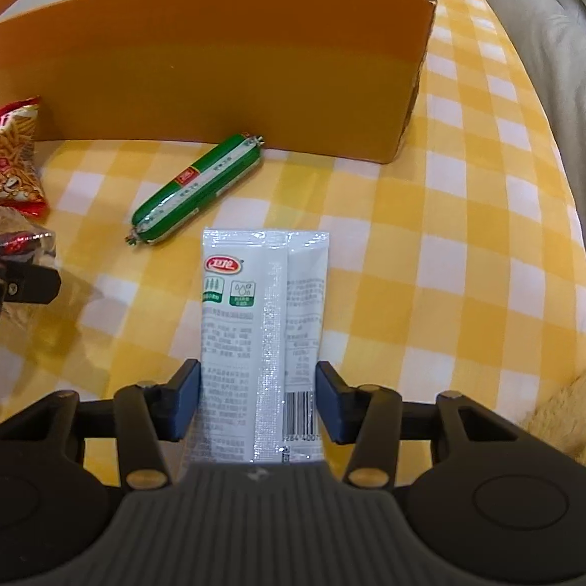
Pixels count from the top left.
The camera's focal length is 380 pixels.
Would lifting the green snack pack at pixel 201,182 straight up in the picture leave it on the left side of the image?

yes

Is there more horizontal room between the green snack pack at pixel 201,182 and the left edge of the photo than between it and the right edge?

no

